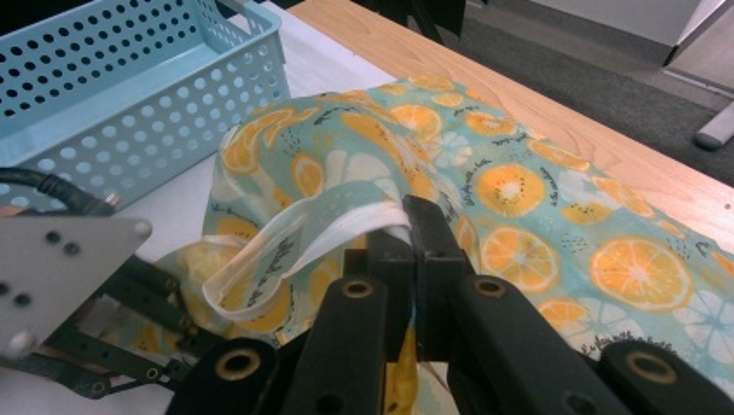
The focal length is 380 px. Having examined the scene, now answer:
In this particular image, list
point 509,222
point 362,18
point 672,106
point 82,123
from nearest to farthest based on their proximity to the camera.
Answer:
point 509,222 < point 82,123 < point 362,18 < point 672,106

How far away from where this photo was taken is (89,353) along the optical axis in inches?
6.76

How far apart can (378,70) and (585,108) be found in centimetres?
109.9

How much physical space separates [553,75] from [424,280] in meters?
1.499

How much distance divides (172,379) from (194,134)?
19.9 centimetres

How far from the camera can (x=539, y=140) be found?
32.2cm

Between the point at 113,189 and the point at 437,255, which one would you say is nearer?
the point at 437,255

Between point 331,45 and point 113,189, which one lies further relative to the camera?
point 331,45

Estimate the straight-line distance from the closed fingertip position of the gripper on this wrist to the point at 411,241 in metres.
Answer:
0.025

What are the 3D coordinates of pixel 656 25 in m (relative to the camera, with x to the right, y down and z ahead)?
(0.978, -0.613, 1.257)

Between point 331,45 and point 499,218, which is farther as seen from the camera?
point 331,45

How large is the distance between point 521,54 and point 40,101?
4.818 ft

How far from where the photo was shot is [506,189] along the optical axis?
0.280 meters

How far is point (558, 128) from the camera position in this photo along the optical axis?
34.8 centimetres

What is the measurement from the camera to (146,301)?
0.194 meters

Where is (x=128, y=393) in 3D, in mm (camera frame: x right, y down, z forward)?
(-145, 114, 228)

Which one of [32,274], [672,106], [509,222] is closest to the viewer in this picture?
[32,274]

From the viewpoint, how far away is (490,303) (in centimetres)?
6.6

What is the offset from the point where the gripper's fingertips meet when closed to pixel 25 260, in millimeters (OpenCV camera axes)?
(-135, 13, 25)

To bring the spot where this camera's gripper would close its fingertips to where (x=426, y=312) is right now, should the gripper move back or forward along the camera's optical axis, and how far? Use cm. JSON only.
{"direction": "back", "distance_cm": 3.5}

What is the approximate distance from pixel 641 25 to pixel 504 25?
476mm

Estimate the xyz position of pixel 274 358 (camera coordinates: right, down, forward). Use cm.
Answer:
(-1.4, 2.3, 5.7)

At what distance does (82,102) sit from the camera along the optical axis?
1.359 feet

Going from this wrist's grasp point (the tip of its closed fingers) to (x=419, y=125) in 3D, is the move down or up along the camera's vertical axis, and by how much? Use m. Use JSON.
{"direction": "up", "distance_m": 0.078}

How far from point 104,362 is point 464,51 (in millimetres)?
1561

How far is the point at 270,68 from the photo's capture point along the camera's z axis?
0.330m

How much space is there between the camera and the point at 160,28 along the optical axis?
43.0cm
